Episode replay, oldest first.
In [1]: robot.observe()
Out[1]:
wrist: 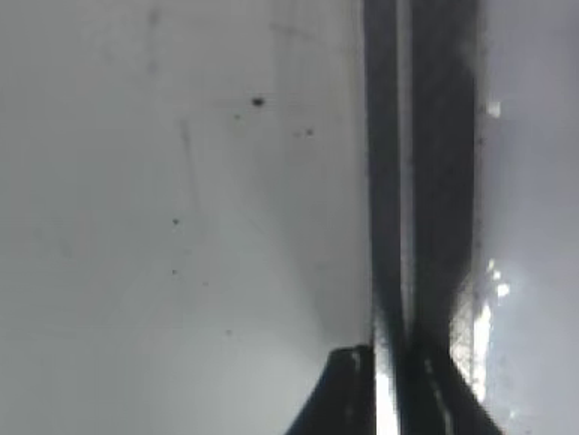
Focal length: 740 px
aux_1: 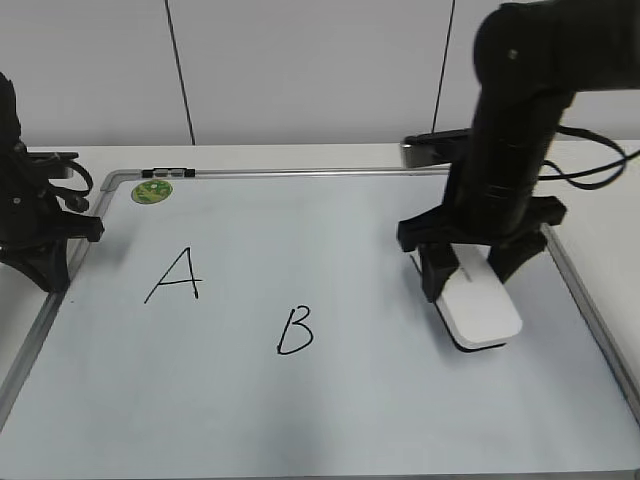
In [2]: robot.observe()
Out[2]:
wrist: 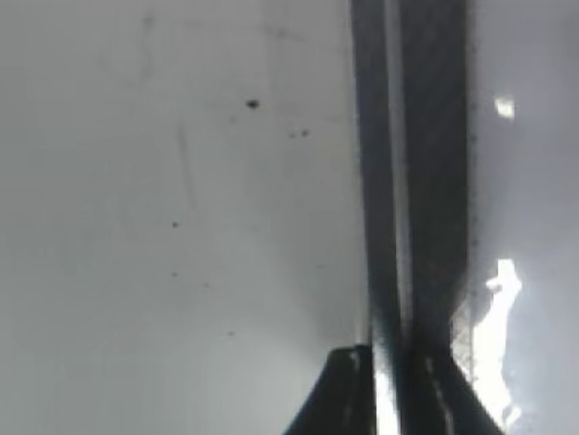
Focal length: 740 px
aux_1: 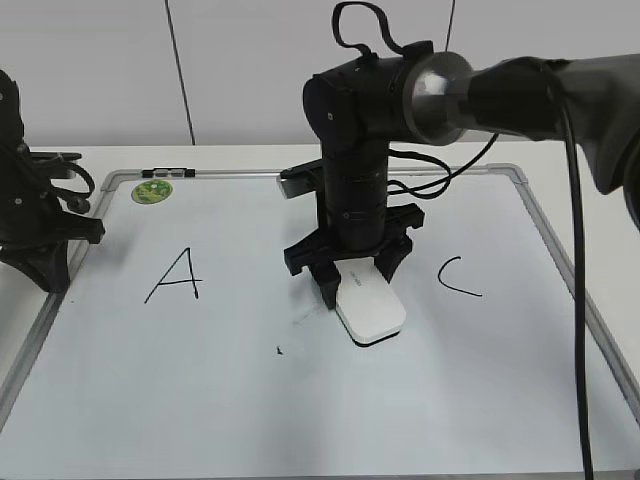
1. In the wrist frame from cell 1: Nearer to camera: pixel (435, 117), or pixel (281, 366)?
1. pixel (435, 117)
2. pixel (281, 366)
1. pixel (435, 117)
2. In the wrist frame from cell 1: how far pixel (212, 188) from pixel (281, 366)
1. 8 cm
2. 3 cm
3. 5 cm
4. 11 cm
2. 3 cm
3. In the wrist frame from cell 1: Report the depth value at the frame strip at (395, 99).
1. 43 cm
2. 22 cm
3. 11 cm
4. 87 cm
3. 11 cm
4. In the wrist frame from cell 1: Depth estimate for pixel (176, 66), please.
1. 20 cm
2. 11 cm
2. 11 cm
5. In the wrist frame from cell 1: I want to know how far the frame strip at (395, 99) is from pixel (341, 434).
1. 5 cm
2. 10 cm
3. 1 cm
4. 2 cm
1. 5 cm
